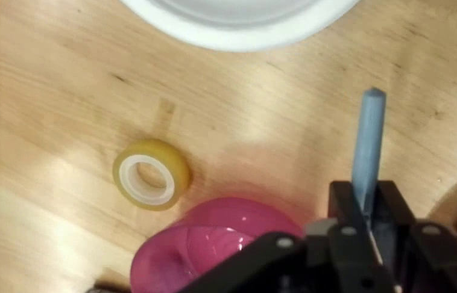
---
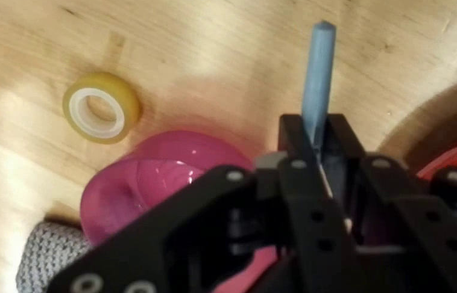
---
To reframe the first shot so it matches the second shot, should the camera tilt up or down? down
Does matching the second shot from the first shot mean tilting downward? yes
